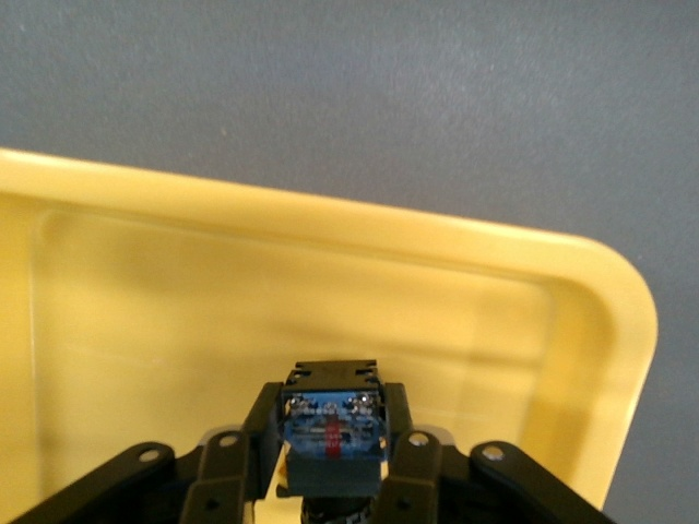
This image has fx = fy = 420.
- What's the z-distance of the dark-bodied button seen at (331, 431) from the camera? Reply in plain English.
- 13.7 centimetres or so.
- distance from the dark-bodied button seen at (331, 431) to the spot at (192, 492)? Reply in plain English.
- The distance is about 5.5 centimetres.
- The spot at (192, 492) and the spot at (259, 312): which is further from the camera? Reply in plain English.
- The spot at (259, 312), it's more distant.
